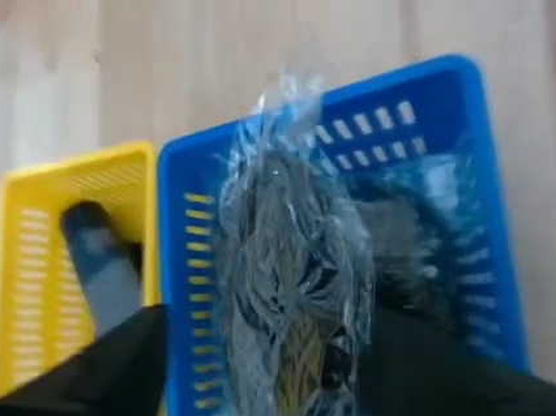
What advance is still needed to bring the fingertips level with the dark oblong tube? Approx. 3.9 inches.
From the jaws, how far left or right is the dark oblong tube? 2.8 inches left.
